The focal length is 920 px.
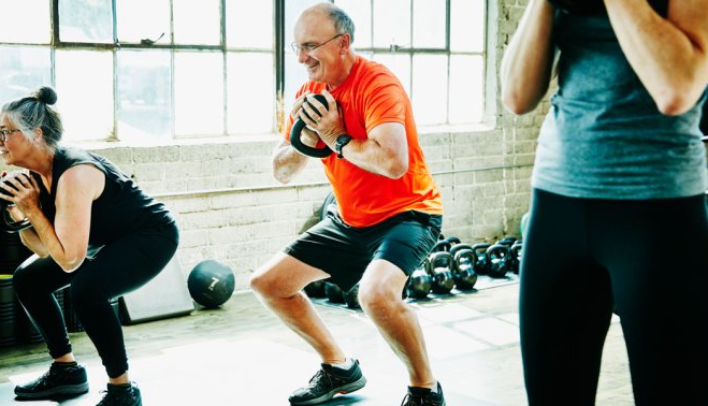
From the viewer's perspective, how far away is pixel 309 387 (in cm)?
337

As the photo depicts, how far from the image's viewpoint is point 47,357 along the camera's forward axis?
423 cm

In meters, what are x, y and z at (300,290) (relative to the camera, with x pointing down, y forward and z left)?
(0.32, 3.30, 0.19)

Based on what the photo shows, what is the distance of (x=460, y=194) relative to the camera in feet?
21.9

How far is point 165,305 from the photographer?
503cm

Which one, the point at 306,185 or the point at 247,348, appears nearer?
the point at 247,348

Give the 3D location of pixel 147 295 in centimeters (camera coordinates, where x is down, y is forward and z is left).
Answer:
(51, 499, 112)

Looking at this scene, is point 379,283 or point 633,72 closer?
point 633,72

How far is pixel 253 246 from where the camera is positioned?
5.64 meters

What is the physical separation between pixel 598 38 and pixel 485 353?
2987mm

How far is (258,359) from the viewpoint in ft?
13.5

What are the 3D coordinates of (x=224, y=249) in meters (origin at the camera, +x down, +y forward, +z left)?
(0.28, 5.52, 0.78)

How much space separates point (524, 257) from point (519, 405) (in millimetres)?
2101

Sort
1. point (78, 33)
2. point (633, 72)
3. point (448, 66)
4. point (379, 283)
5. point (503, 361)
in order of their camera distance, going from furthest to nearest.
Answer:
point (448, 66) > point (78, 33) > point (503, 361) > point (379, 283) > point (633, 72)

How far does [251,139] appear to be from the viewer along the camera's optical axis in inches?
223

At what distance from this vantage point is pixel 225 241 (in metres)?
5.52

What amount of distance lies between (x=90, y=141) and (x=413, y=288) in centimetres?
203

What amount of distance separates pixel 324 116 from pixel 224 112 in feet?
8.81

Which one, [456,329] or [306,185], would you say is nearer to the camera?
[456,329]

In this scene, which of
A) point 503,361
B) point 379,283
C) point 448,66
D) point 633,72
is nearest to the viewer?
point 633,72

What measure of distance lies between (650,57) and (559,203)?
0.86 ft

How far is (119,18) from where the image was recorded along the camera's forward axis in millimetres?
5164

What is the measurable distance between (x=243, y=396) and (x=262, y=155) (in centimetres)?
237
